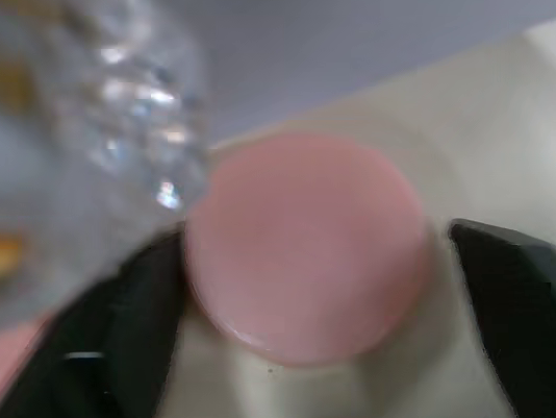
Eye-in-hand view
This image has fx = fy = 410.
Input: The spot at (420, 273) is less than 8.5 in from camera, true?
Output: Yep
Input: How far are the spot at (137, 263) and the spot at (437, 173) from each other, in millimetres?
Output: 82
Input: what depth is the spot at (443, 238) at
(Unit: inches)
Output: 4.1
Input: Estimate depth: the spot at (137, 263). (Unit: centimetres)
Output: 7.9
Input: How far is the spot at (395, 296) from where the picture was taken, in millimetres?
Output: 90
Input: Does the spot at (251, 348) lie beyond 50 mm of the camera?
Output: Yep
